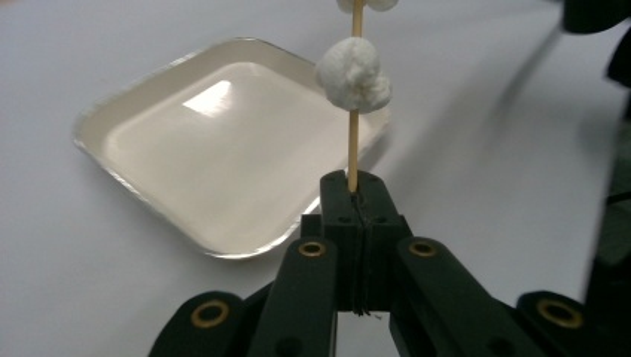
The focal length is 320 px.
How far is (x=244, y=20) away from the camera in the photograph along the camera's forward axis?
1.029ft

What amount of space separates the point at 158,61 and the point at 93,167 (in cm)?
11.4

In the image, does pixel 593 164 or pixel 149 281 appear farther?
pixel 593 164

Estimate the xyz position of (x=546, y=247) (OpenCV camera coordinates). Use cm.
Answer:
(12.6, 3.8, 17.2)

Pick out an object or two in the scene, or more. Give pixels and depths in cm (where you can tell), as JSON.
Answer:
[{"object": "thin wooden skewer", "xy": [354, 140]}, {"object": "marshmallow", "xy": [354, 75], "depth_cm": 8.8}, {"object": "tray", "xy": [149, 159], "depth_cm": 19.2}]

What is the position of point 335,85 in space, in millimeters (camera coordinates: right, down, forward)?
(6, -26, 91)

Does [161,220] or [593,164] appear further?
[593,164]

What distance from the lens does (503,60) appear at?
29.5cm

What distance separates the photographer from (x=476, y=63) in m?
0.29

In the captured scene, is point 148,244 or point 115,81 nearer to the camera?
point 148,244

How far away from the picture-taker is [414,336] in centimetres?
6.6

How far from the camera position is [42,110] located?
0.22 m

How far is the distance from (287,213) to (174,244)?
0.06 m

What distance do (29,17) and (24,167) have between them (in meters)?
0.20

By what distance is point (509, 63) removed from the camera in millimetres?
292

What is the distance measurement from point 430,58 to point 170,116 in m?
0.22

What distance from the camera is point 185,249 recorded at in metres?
0.16

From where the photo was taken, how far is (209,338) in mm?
52
